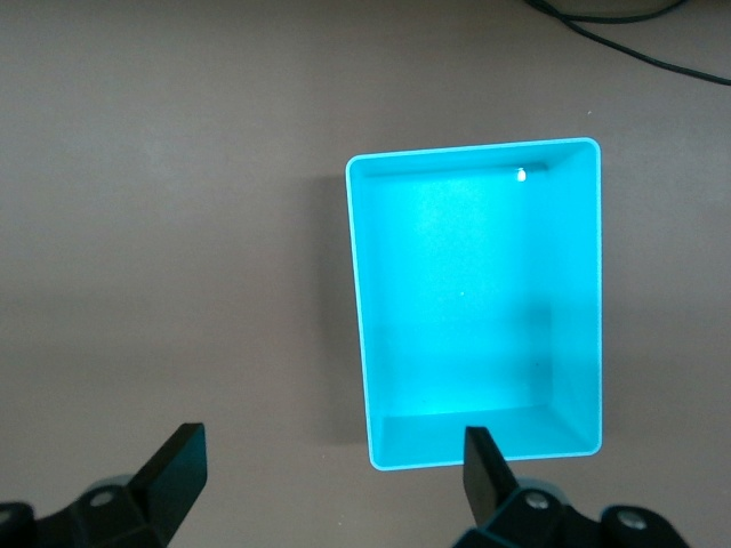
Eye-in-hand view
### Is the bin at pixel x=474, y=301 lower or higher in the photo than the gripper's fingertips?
higher

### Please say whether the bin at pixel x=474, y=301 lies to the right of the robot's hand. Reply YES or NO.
YES

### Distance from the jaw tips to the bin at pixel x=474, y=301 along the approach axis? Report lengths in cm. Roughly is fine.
36 centimeters

